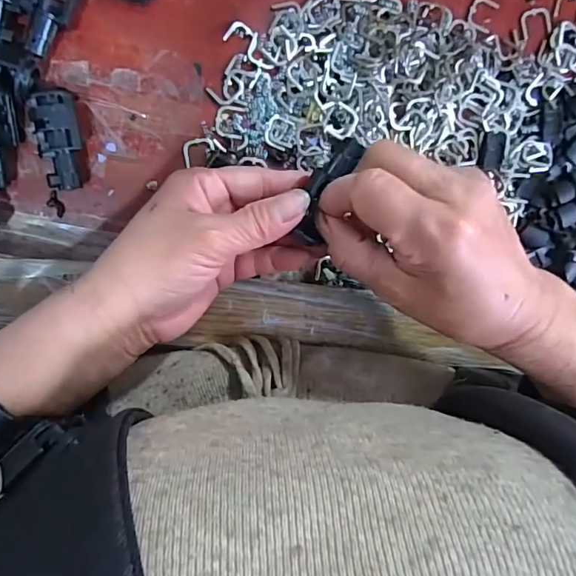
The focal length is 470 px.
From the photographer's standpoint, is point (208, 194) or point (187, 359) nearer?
point (208, 194)

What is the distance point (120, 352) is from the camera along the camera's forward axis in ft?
0.693

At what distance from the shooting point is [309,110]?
27.8 cm

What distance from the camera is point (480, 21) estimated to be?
295 millimetres

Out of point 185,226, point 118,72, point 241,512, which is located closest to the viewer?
point 241,512

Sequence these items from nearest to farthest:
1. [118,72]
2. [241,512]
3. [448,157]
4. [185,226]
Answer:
[241,512], [185,226], [118,72], [448,157]

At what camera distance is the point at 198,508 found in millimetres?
131

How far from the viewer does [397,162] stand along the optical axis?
7.77 inches

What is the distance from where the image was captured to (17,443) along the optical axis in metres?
0.209

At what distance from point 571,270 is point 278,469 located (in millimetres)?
265

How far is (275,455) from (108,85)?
0.732 feet

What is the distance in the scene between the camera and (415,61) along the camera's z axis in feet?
0.917

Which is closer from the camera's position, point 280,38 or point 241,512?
point 241,512

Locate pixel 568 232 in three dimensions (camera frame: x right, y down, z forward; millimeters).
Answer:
(174, -38, 316)

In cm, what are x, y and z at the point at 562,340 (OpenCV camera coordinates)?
(11.5, 2.1, 21.7)

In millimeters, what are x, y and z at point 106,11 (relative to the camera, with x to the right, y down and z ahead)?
(-104, -158, 250)

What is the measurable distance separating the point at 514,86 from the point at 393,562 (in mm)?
285

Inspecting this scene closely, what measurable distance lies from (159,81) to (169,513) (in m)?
0.228

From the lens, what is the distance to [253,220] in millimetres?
208

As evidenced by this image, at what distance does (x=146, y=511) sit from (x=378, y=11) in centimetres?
28.5

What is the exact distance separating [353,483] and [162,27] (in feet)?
0.830

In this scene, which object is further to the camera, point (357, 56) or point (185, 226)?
point (357, 56)

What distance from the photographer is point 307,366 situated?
0.259 m
